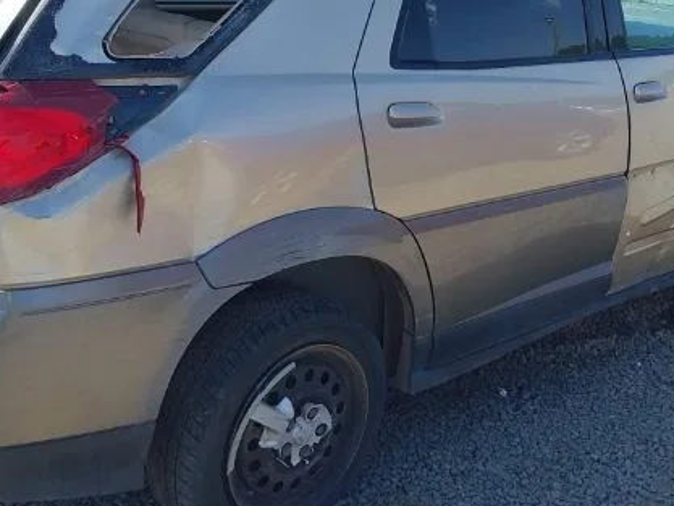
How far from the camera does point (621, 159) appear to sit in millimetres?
3575

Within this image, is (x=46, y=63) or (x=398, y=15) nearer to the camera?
(x=46, y=63)

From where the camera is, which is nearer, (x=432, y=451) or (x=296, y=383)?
(x=296, y=383)

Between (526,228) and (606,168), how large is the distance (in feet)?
1.43

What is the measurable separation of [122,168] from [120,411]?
60 cm

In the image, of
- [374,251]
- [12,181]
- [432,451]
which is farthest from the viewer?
[432,451]

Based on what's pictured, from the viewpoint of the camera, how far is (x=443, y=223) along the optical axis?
10.0 feet

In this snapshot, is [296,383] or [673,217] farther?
[673,217]

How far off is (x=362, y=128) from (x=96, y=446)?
1.06 meters

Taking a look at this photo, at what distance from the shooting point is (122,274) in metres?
2.39

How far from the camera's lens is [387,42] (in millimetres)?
2850

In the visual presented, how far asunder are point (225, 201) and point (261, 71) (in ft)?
1.11

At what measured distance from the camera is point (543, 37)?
334 cm

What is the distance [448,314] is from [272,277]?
2.23ft

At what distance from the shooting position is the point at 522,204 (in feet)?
10.7

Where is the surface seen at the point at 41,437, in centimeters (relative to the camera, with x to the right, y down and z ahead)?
(-69, 43, 244)

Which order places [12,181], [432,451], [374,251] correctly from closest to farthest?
[12,181] → [374,251] → [432,451]

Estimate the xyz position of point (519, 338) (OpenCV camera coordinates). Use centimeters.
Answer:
(62, 29, 351)

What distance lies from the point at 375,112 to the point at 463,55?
0.43 m

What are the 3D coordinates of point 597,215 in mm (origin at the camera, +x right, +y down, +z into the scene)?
(897, -129, 3564)

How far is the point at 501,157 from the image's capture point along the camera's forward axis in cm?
315

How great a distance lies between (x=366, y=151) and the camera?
278cm

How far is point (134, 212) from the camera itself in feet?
7.76
